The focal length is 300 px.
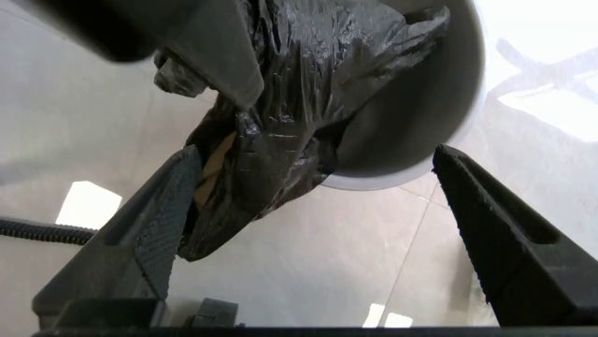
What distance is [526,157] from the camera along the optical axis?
0.557m

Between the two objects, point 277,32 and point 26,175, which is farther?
point 26,175

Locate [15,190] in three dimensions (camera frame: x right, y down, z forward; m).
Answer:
(-0.404, 0.035, 0.427)

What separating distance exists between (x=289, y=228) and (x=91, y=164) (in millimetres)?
320

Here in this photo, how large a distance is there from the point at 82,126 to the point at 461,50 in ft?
1.662

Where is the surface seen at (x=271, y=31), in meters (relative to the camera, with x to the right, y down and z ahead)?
(-0.011, -0.057, 0.128)

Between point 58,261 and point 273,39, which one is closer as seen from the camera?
point 273,39

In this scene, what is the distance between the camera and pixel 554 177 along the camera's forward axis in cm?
55.9

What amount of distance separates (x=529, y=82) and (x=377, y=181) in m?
0.503

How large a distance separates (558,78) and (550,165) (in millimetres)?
165

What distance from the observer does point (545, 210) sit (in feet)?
1.822

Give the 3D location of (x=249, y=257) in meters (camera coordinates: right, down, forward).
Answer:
(-0.083, 0.155, 0.514)

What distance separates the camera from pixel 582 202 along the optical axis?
0.559 metres

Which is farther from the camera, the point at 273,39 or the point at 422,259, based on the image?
the point at 422,259

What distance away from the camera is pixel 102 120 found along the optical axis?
17.61 inches

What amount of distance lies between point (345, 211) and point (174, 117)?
31.7 centimetres

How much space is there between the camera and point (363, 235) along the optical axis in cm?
52.8

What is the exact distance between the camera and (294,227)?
521 millimetres

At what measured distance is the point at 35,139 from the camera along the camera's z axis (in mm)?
433

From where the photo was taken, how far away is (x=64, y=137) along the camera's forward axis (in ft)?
1.438

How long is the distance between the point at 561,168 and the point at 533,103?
0.132 meters
